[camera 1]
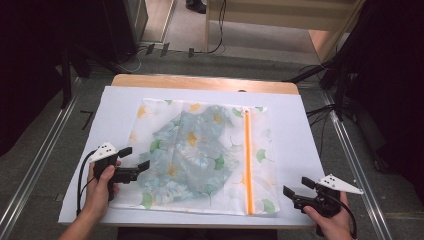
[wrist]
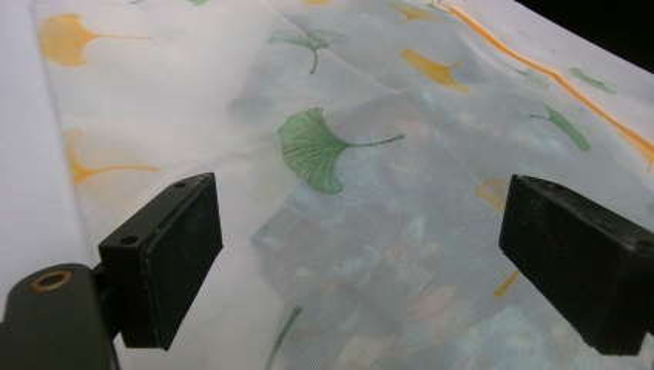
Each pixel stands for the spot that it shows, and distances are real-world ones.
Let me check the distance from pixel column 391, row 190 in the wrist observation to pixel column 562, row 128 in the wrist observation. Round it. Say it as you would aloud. Nineteen centimetres
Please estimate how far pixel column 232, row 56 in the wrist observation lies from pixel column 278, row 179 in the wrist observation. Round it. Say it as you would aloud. Twelve centimetres
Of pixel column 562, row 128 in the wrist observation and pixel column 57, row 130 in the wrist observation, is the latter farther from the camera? No
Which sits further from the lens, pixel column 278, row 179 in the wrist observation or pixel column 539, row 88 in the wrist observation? Pixel column 539, row 88 in the wrist observation
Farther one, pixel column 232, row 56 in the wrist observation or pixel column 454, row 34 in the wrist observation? Pixel column 454, row 34 in the wrist observation
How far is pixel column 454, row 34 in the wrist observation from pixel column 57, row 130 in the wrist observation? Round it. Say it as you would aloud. Thirty-two centimetres
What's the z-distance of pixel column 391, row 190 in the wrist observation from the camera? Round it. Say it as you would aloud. Sixteen centimetres
